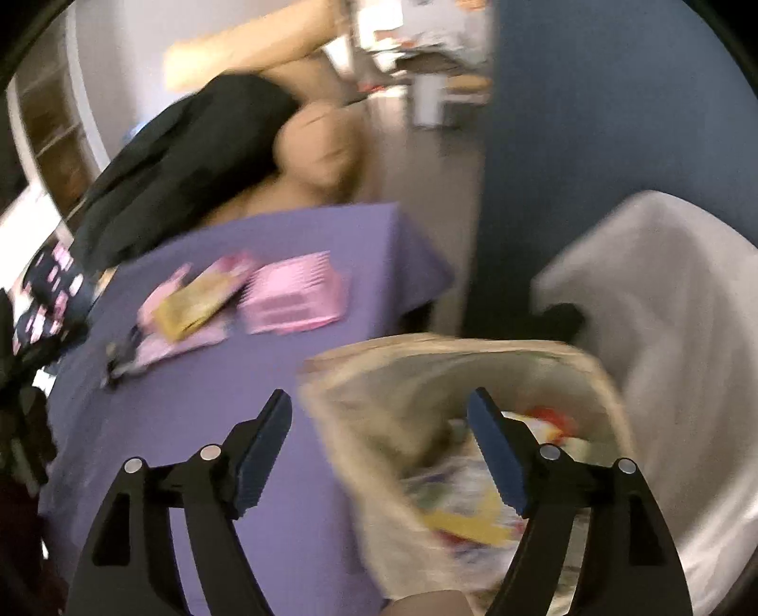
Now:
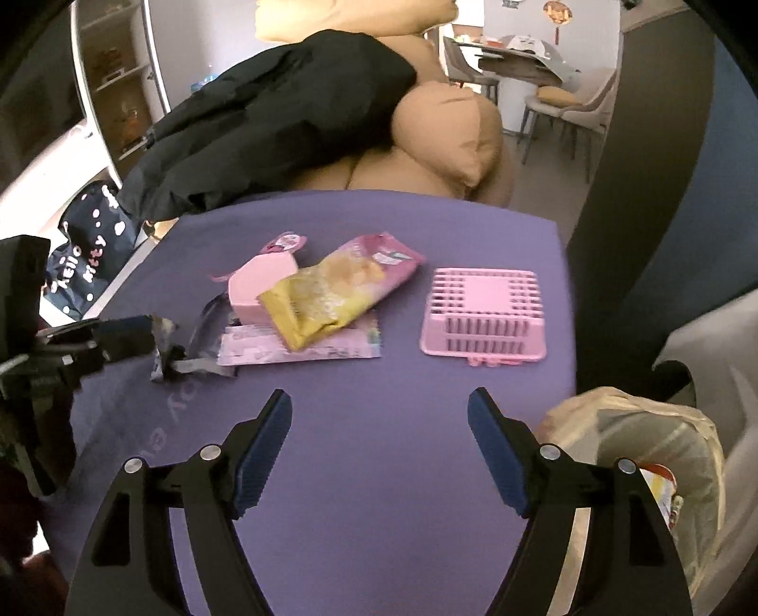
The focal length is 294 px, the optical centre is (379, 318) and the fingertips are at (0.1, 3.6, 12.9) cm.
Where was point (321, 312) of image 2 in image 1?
[189, 316]
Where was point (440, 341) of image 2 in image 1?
[258, 320]
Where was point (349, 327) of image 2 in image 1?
[208, 323]
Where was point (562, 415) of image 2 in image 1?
[331, 360]
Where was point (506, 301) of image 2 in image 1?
[295, 279]
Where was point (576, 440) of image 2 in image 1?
[347, 380]
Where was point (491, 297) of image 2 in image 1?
[286, 279]
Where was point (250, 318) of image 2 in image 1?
[153, 329]
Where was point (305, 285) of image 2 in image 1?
[178, 300]
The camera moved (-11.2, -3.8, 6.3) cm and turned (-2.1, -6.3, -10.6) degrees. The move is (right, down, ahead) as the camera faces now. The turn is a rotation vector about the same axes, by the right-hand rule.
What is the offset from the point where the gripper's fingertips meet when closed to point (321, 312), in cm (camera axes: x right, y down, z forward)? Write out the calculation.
Match in image 1: (189, 316)
Lens distortion: too large to triangulate
Estimated depth ≈ 19.0 cm
Right of the camera = (x - centre x) · depth / focal length = (321 - 379) · 19.0 / 294 = -3.7 cm
Down from the camera = (y - centre y) · depth / focal length = (312 - 318) · 19.0 / 294 = -0.4 cm
From the fingertips = (right, down, depth) - fingertips = (-3.7, -0.4, 19.0) - (0.1, 3.6, 12.9) = (-3.8, -4.0, 6.1) cm
Is that point where the fingertips would close? no
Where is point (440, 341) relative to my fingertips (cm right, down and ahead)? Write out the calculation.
Match in image 1: (258, 320)
Lens distortion: too large to triangulate
Estimated depth ≈ 17.9 cm
Right of the camera = (x - centre x) · depth / focal length = (440 - 379) · 17.9 / 294 = 3.7 cm
Down from the camera = (y - centre y) · depth / focal length = (341 - 318) · 17.9 / 294 = 1.4 cm
From the fingertips = (right, down, depth) - fingertips = (3.7, 1.4, 17.9) - (0.1, 3.6, 12.9) = (3.6, -2.2, 5.0) cm
Is that point where the fingertips would close? no
